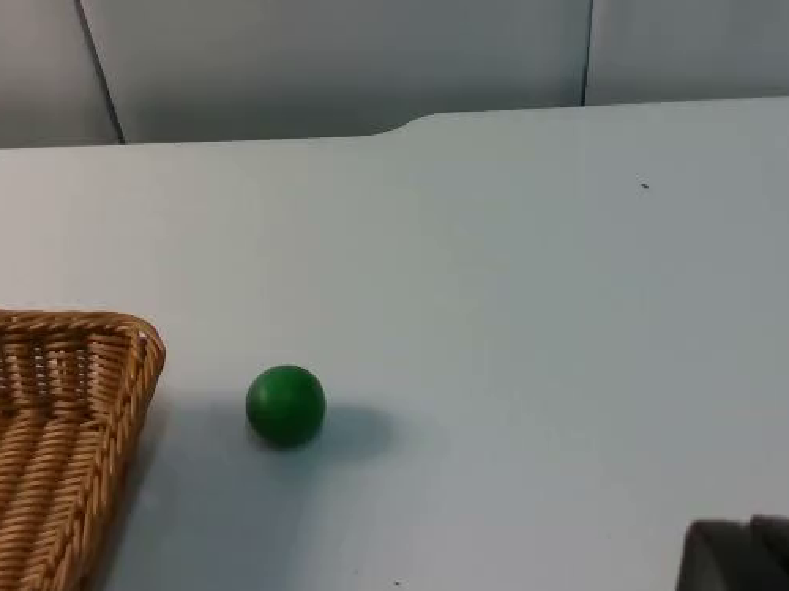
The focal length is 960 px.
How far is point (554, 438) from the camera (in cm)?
53.1
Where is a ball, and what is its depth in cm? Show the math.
Pixel: (284, 405)
Endpoints: (285, 366), (285, 449)
Apparent size = 449 - 366 = 83 px
Physical size ≈ 4.7 cm
Distance from the camera = focal length · physical size / apparent size = 960 · 4.7 / 83 = 54.4 cm
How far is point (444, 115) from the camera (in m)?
0.80
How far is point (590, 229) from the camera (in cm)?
66.7
